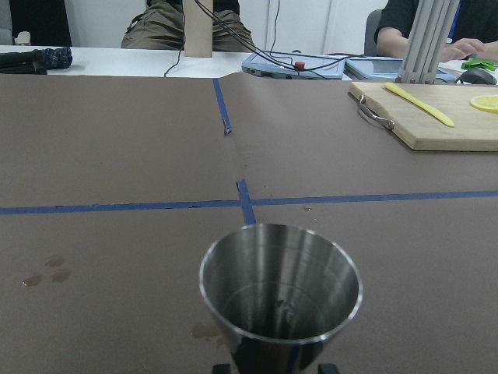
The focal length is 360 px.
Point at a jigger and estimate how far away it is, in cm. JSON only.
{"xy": [282, 288], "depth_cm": 14.2}
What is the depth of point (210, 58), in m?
1.218
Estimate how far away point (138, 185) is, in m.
0.357
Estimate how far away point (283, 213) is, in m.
0.335
